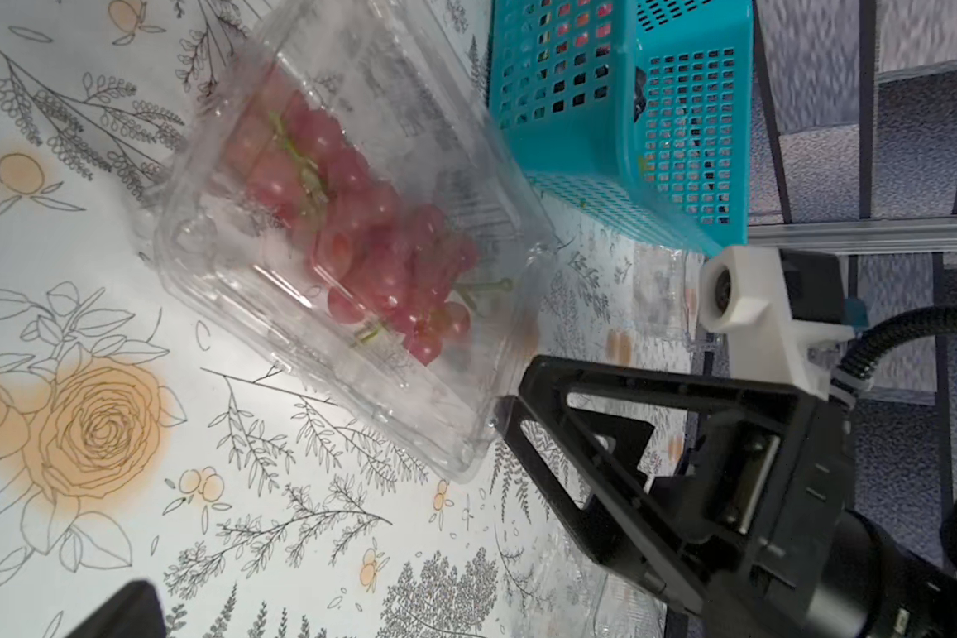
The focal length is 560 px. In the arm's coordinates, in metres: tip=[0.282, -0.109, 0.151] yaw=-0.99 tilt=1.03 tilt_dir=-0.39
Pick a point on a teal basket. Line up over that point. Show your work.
Teal basket: at (624, 7)
Spot straight below the gripper: (78, 469)
Error right in the picture ≈ 0.190 m
Error up in the picture ≈ 0.182 m
Picture right, in the arm's axes = (cos(yaw), sin(yaw)) = (cos(-0.99), sin(-0.99)) = (0.549, -0.836)
Picture up, in the arm's axes = (-sin(yaw), cos(yaw)) = (0.836, 0.549)
Move = error right * picture right + error up * picture up = 0.190 * (0.549, -0.836) + 0.182 * (0.836, 0.549) = (0.256, -0.059) m
Goal = tip + move = (0.282, -0.109) + (0.256, -0.059) = (0.538, -0.168) m
Distance to move = sqrt(0.256^2 + (-0.059)^2) = 0.263 m
Lined up already (within 0.02 m)? 0.263 >= 0.02, so no
